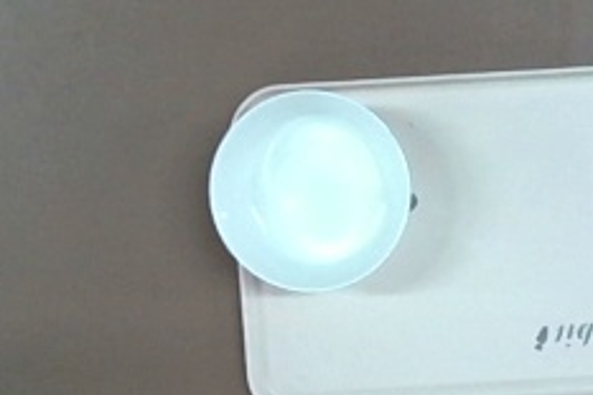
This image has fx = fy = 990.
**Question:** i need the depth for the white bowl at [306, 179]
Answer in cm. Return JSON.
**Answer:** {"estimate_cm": 61.8}

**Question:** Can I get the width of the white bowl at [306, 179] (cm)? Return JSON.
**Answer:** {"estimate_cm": 12.1}

